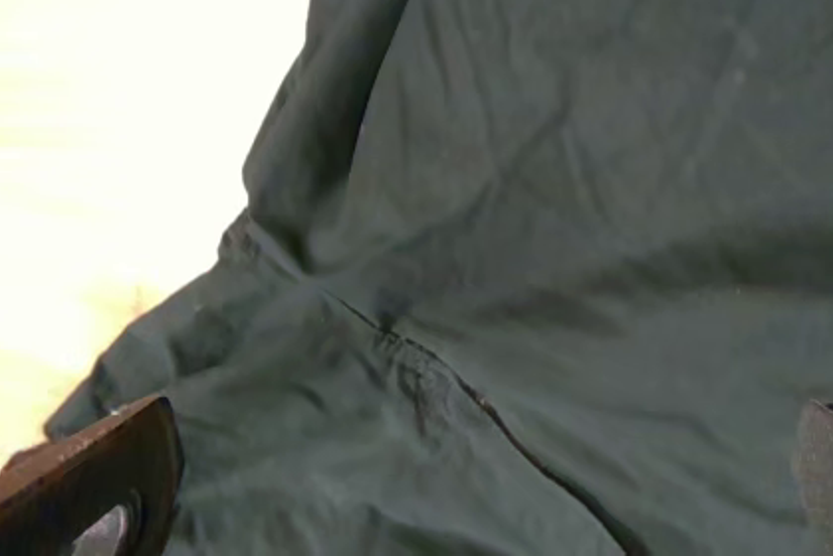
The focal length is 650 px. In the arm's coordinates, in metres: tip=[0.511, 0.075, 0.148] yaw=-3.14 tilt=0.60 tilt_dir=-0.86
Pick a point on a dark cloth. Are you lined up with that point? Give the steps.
Dark cloth: at (691, 169)
Going straight down, the gripper lands at: (674, 297)
Gap right in the picture ≈ 0.006 m
Gap up in the picture ≈ 0.047 m
Picture right, in the arm's axes = (cos(yaw), sin(yaw)) = (cos(-3.14), sin(-3.14)) = (-1.000, -0.002)
Picture up, in the arm's axes = (-sin(yaw), cos(yaw)) = (0.002, -1.000)
Move = gap right * picture right + gap up * picture up = 0.006 * (-1.000, -0.002) + 0.047 * (0.002, -1.000) = (-0.006, -0.047) m
Goal = tip + move = (0.511, 0.075) + (-0.006, -0.047) = (0.505, 0.028) m
Distance to move = sqrt((-0.006)^2 + (-0.047)^2) = 0.047 m
Lined up (within 0.02 m)? 0.047 >= 0.02, so no
